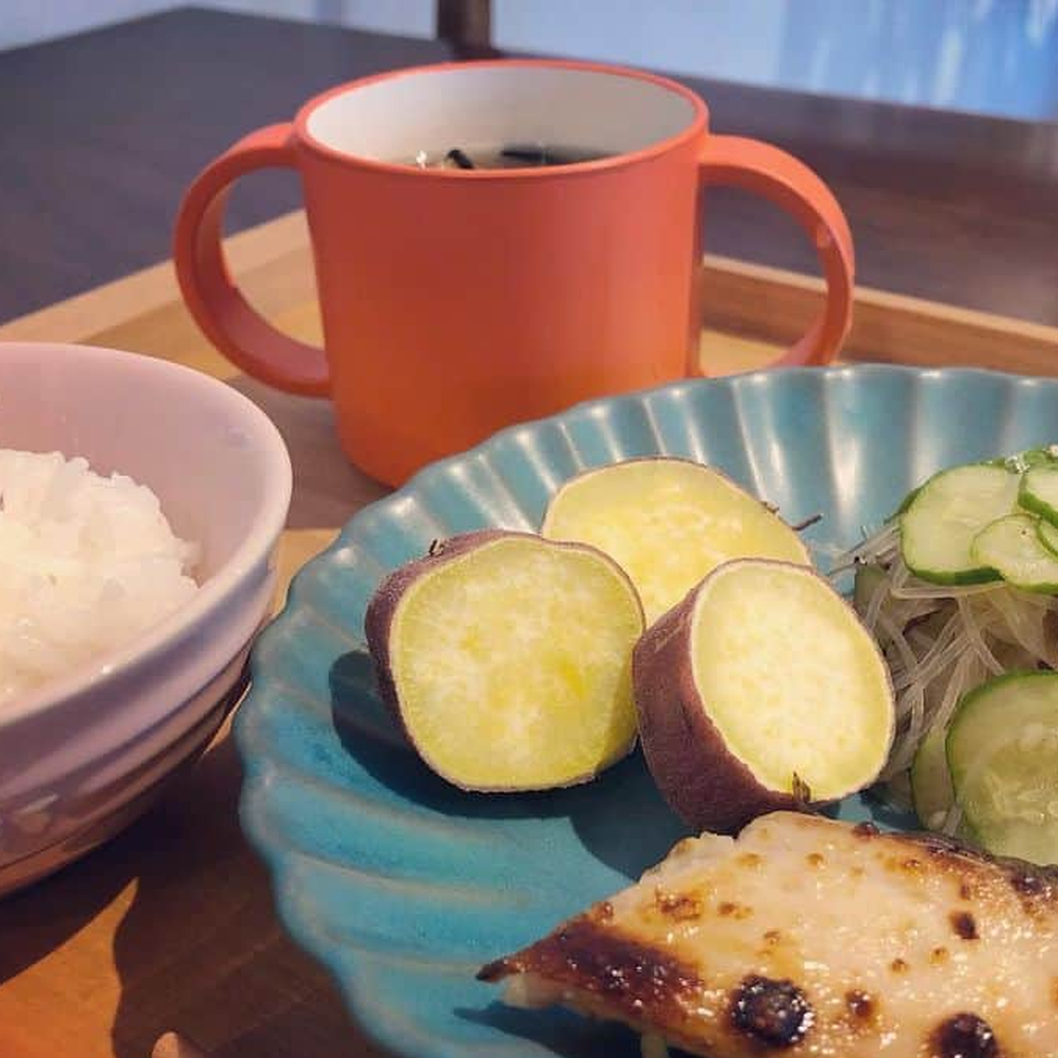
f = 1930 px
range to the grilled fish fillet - 0.243m
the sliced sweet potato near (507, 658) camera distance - 0.292m
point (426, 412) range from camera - 0.359m
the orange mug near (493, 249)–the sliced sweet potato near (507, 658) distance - 0.083m
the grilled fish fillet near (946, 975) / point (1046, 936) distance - 0.015m
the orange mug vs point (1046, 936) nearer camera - point (1046, 936)
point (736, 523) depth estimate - 0.323m
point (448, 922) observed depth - 0.263m
